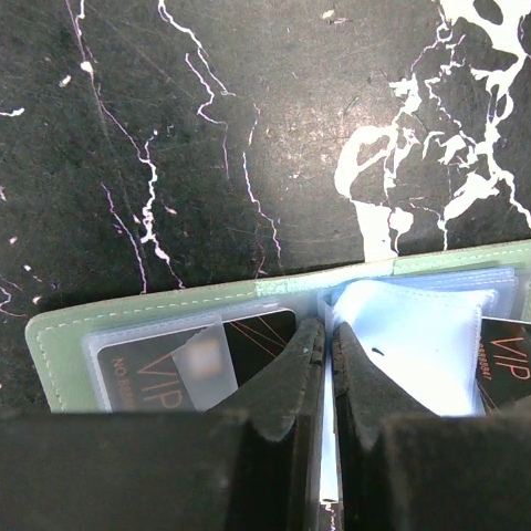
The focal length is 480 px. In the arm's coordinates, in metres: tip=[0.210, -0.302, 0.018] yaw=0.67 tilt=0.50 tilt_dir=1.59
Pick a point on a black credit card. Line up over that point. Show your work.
Black credit card: at (145, 387)
Where the gripper would land: (323, 321)
Offset right in the image ≈ -0.055 m
Offset up in the image ≈ -0.009 m
Image right, in the arm's axes = (cos(yaw), sin(yaw)) = (cos(0.67), sin(0.67)) = (0.784, 0.621)
Image up, in the arm's axes = (-sin(yaw), cos(yaw)) = (-0.621, 0.784)
Move = offset right * image right + offset up * image up = -0.055 * (0.784, 0.621) + (-0.009) * (-0.621, 0.784) = (-0.038, -0.041) m
Target = tip + move = (0.210, -0.302) + (-0.038, -0.041) = (0.172, -0.343) m
Length of the move = sqrt((-0.038)^2 + (-0.041)^2) = 0.056 m
Lined up before the move (within 0.02 m)? 0.056 >= 0.02, so no
